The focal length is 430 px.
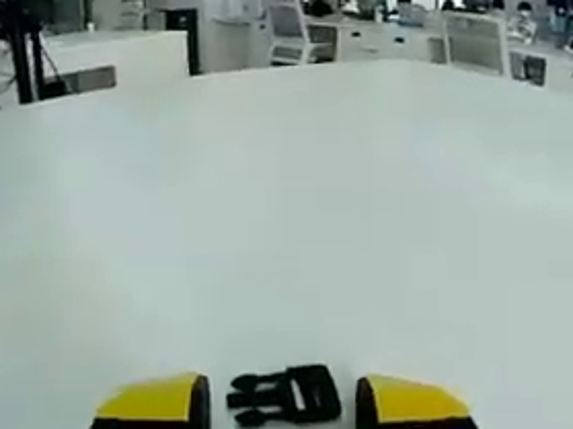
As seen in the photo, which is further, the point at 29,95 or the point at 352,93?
the point at 29,95

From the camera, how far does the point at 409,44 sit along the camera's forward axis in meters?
2.492

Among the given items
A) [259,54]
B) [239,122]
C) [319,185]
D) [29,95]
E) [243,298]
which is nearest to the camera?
[243,298]

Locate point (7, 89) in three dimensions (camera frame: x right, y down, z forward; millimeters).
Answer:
(-1197, -522, 1520)

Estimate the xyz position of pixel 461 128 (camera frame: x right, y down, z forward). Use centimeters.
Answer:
(18.0, -8.8, 41.5)

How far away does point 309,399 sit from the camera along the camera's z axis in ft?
0.406

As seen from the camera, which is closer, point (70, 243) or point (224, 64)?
point (70, 243)

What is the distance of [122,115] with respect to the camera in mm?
464

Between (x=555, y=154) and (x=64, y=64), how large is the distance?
79.63 inches

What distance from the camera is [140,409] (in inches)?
3.42

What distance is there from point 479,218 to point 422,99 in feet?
1.144

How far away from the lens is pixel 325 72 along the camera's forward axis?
71.9 cm

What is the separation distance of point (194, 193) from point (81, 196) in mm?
79

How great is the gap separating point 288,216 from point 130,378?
13.2cm

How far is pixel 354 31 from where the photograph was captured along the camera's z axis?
109.48 inches

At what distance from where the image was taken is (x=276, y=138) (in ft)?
1.225

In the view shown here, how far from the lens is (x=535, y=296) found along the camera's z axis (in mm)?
169
